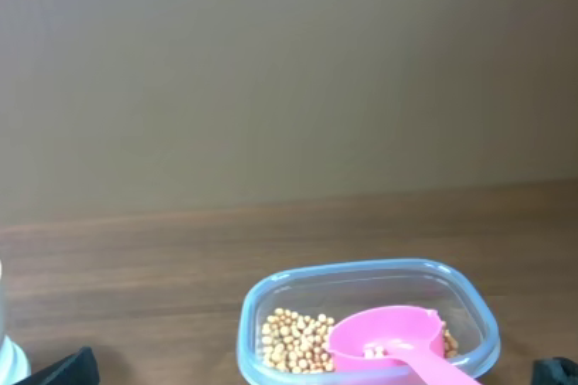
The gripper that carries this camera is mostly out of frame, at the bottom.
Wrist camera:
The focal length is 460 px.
From the fingertips, how far forward (along the gripper axis) is the pink scoop, in centimetres?
18.3cm

What lateral offset do the fingertips have to make up to be aligned with the pink scoop, in centimetres?
5.1cm right

